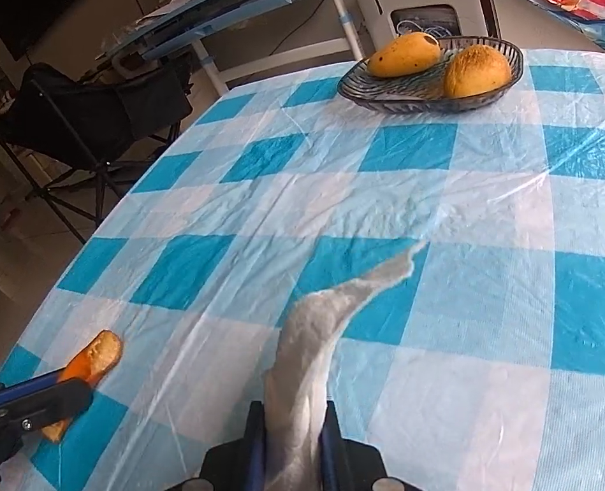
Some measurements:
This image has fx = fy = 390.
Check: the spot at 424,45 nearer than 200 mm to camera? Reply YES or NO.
NO

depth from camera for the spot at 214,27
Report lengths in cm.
About 98.8 cm

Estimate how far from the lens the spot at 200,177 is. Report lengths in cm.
About 30.3 cm

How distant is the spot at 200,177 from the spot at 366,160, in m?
About 0.138 m

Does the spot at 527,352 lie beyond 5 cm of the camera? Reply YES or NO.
YES

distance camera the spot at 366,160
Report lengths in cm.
About 23.3 cm

